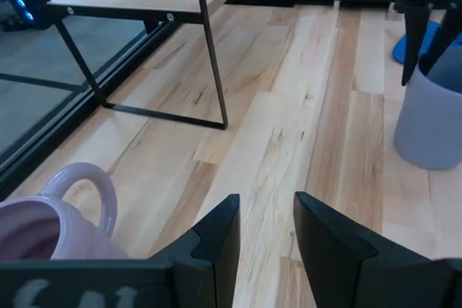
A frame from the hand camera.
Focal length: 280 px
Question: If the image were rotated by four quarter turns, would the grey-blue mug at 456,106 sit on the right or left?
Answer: right

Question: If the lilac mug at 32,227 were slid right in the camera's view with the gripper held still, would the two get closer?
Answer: yes

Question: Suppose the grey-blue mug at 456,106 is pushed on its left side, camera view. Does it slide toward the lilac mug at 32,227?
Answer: no

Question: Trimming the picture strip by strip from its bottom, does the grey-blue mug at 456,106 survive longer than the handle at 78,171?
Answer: yes

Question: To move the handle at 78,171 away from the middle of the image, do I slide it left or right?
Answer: left

